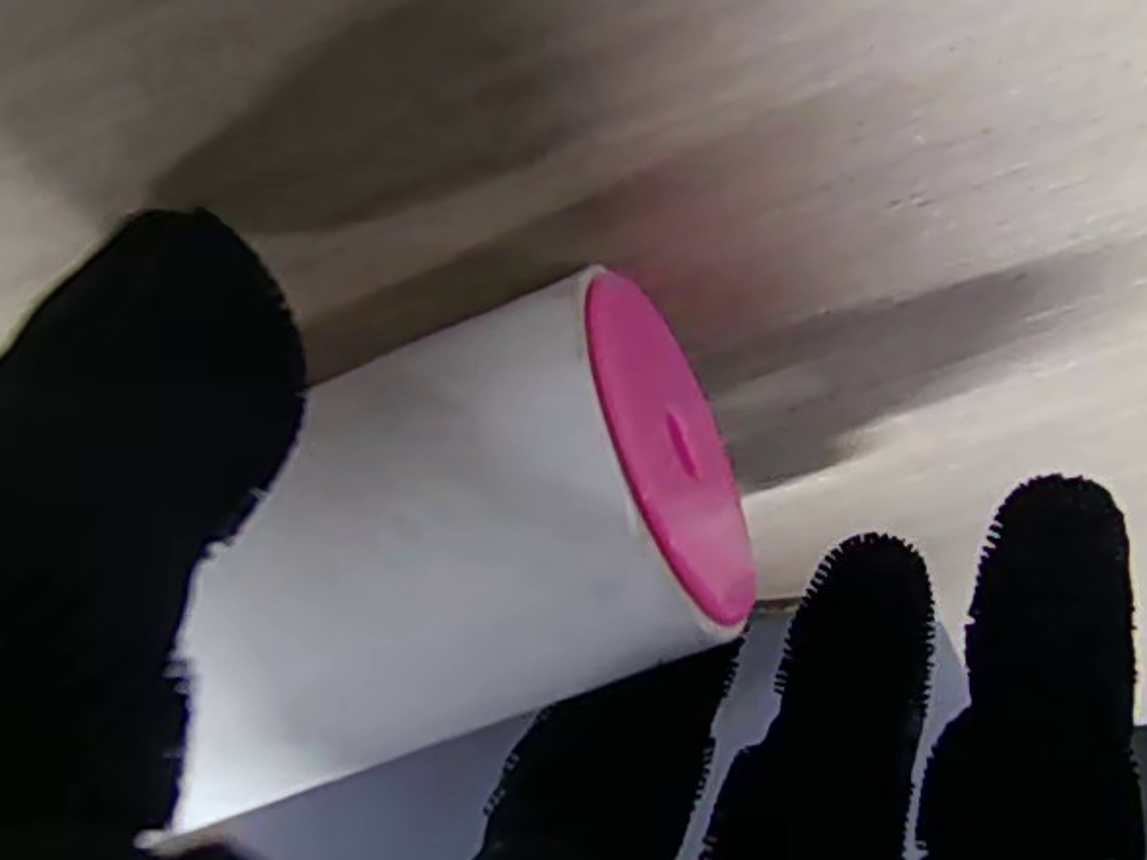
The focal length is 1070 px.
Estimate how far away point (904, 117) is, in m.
0.113
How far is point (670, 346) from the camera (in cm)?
13.0
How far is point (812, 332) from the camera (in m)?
0.142
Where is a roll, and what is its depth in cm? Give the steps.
Position in the image: (484, 554)
Edge pixels: (357, 372), (482, 727)
Apparent span = sqrt((482 - 357)**2 + (727 - 372)**2) = 376 px
Physical span ~ 3.9 cm
Depth = focal length * physical span / apparent span = 1070 * 3.9 / 376 = 11.1 cm
